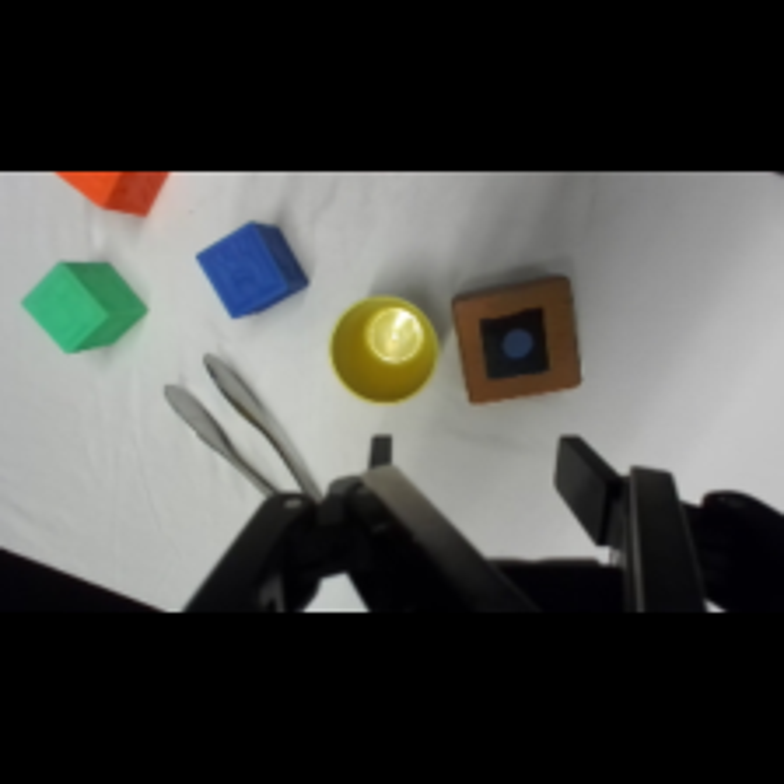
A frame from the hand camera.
gripper opening for the orange-brown wooden block at column 516, row 341 = 8.4 cm
Distance (the orange-brown wooden block at column 516, row 341, the yellow cup at column 386, row 348) = 11.2 cm
the yellow cup camera range = 37.7 cm
